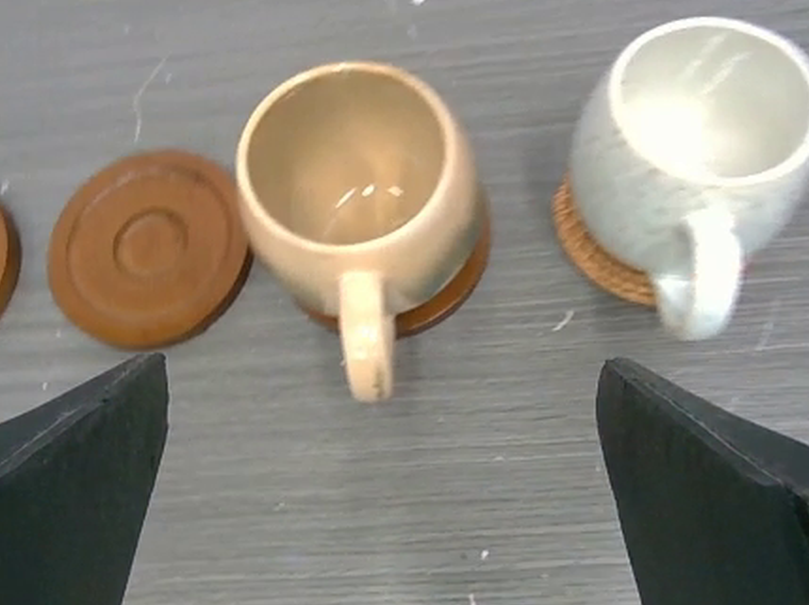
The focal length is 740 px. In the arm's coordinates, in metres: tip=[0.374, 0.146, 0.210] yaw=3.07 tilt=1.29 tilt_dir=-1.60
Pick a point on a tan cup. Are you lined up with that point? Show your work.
Tan cup: pixel (357, 183)
Spot straight below the gripper: (444, 503)
Offset right in the picture: about -0.036 m
Offset up in the picture: about 0.146 m
Picture right, in the arm's axes = (cos(yaw), sin(yaw)) = (cos(3.07), sin(3.07)) = (-0.997, 0.072)
Picture up, in the arm's axes = (-sin(yaw), cos(yaw)) = (-0.072, -0.997)
Move = offset right * picture right + offset up * picture up = -0.036 * (-0.997, 0.072) + 0.146 * (-0.072, -0.997) = (0.025, -0.148) m
New position = tip + move = (0.374, 0.146) + (0.025, -0.148) = (0.399, -0.002) m
Distance to move = sqrt(0.025^2 + (-0.148)^2) = 0.150 m
Lined up (within 0.02 m)? 0.150 >= 0.02, so no
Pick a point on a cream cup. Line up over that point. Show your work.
Cream cup: pixel (702, 127)
Spot straight below the gripper: (444, 503)
Offset right in the picture: about 0.124 m
Offset up in the picture: about 0.156 m
Picture right, in the arm's axes = (cos(yaw), sin(yaw)) = (cos(3.07), sin(3.07)) = (-0.997, 0.072)
Picture up, in the arm's axes = (-sin(yaw), cos(yaw)) = (-0.072, -0.997)
Move = offset right * picture right + offset up * picture up = 0.124 * (-0.997, 0.072) + 0.156 * (-0.072, -0.997) = (-0.135, -0.147) m
New position = tip + move = (0.374, 0.146) + (-0.135, -0.147) = (0.239, -0.001) m
Distance to move = sqrt((-0.135)^2 + (-0.147)^2) = 0.200 m
Lined up before moving (within 0.02 m)? 0.200 >= 0.02, so no
